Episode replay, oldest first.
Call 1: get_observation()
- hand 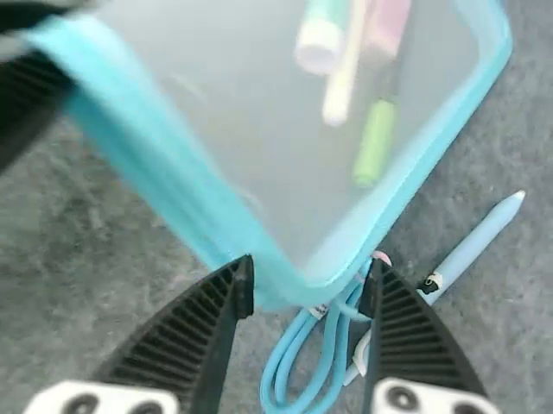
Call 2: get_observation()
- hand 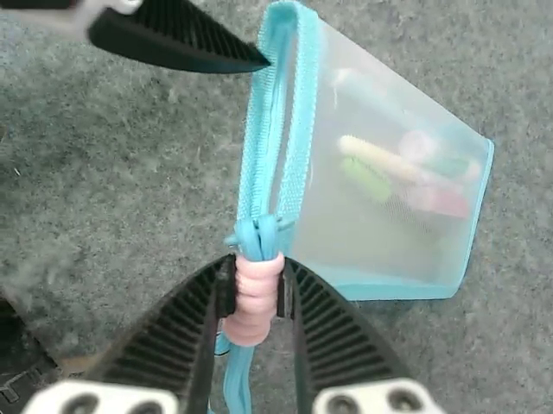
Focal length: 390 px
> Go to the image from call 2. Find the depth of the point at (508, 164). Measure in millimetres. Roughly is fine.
320mm
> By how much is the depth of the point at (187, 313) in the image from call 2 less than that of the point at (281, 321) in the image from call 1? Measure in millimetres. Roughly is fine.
101mm
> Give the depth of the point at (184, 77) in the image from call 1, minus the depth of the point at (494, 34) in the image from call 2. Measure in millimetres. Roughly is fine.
-146mm
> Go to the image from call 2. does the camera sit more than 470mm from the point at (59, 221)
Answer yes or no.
no
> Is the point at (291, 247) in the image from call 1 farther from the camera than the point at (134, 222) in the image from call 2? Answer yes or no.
no
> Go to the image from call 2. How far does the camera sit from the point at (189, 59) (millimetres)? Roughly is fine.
159mm
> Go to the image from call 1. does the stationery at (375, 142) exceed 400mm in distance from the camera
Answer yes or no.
no
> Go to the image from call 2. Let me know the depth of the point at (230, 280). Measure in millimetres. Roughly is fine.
122mm
